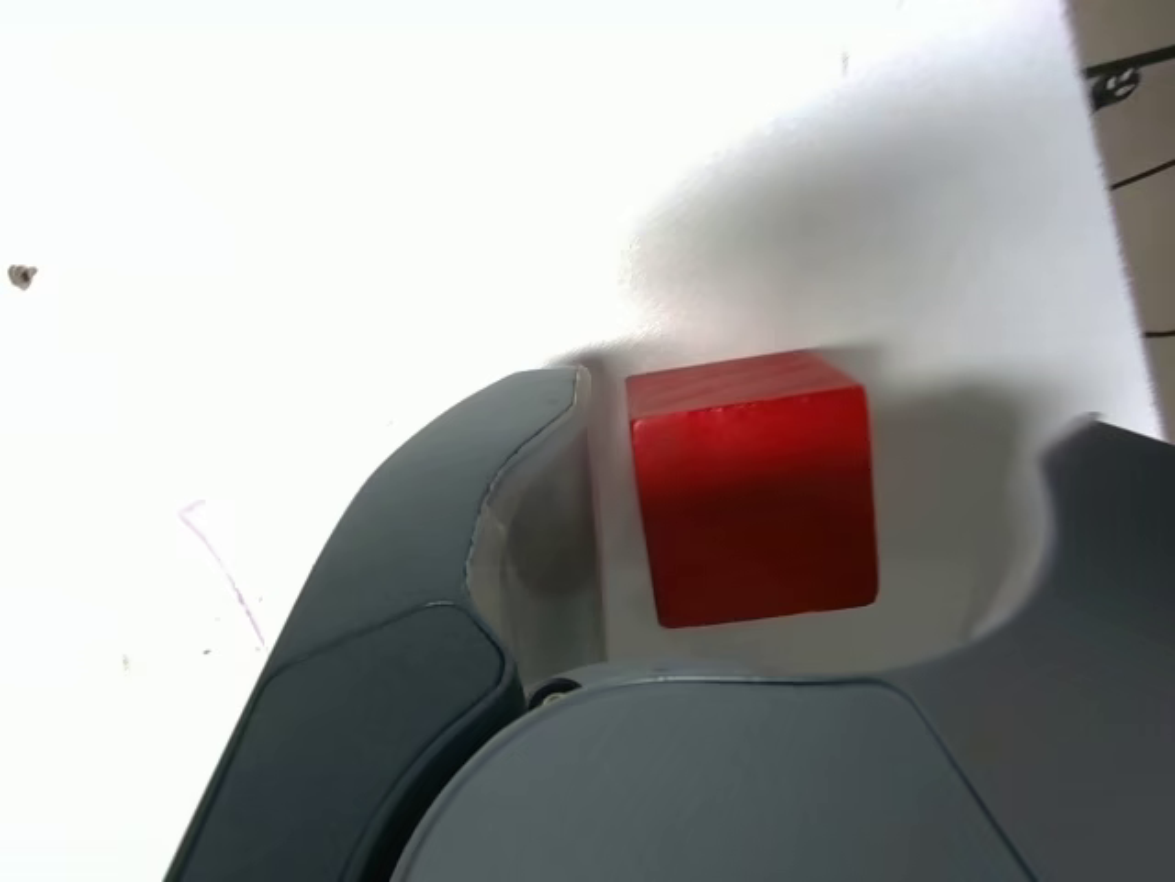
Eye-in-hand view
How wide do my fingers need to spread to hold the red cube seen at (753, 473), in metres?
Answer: About 0.037 m, judging by the image.
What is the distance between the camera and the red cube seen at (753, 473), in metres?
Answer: Roughly 0.117 m.
